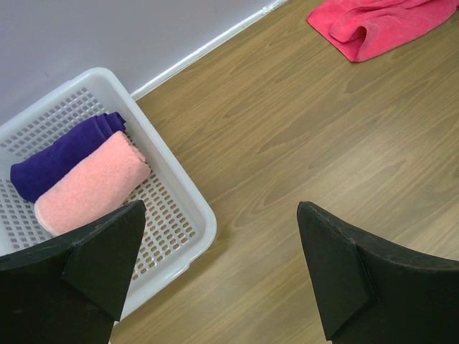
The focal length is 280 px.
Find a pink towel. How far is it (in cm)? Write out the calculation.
Location: (97, 185)
Opposite edges: (46, 230), (138, 150)
Size in the image = √((138 - 46)² + (230 - 150)²) = 122 px
Real size ≈ 17.3 cm
Distance = focal length × real size / size in the image = 280 × 17.3 / 122 = 39.7 cm
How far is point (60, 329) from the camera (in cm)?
7.9
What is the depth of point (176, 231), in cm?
45.6
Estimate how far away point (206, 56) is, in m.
0.554
